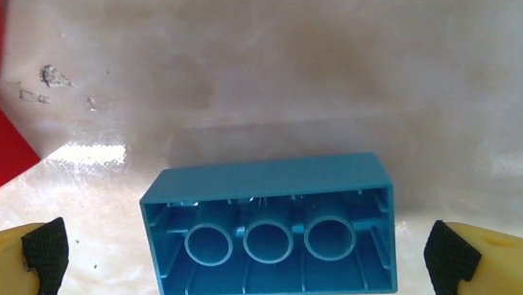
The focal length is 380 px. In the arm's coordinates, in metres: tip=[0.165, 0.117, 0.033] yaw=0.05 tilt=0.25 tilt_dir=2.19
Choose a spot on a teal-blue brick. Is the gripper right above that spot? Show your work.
Teal-blue brick: at (271, 235)
Where the gripper would land: (248, 224)
Offset right in the picture: about 0.006 m
Offset up in the picture: about -0.005 m
Picture right, in the arm's axes = (cos(yaw), sin(yaw)) = (cos(0.05), sin(0.05)) = (0.999, 0.050)
Picture up, in the arm's axes = (-sin(yaw), cos(yaw)) = (-0.050, 0.999)
Move = offset right * picture right + offset up * picture up = 0.006 * (0.999, 0.050) + (-0.005) * (-0.050, 0.999) = (0.006, -0.005) m
Target = tip + move = (0.165, 0.117) + (0.006, -0.005) = (0.171, 0.112) m
Distance to move = sqrt(0.006^2 + (-0.005)^2) = 0.008 m
Lined up (within 0.02 m)? 0.008 < 0.02, so yes
